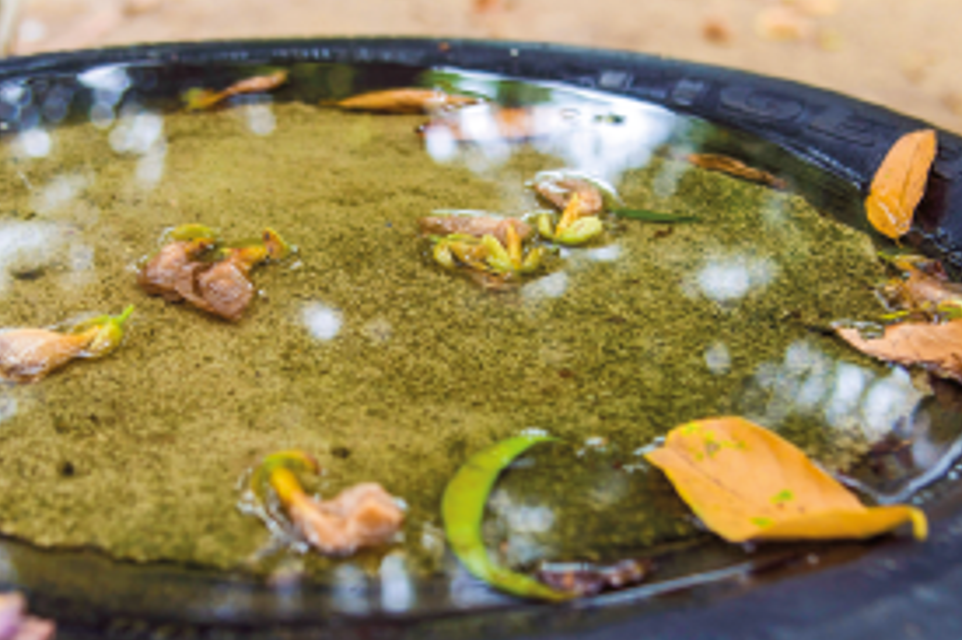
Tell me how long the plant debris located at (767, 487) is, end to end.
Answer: 8.0 centimeters
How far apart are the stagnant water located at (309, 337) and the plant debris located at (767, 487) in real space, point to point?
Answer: 15.0 centimeters
